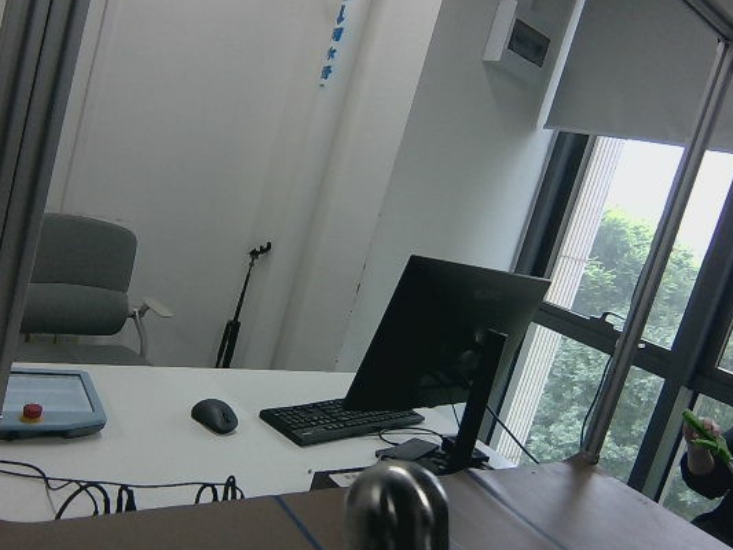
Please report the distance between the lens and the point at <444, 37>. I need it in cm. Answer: 257.8 cm
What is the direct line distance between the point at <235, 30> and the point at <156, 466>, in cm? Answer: 214.1 cm
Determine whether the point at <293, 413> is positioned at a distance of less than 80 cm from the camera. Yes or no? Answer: no
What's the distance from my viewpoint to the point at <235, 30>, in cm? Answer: 276.1 cm
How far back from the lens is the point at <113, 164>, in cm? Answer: 258.5 cm
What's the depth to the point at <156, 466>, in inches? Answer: 45.7 in
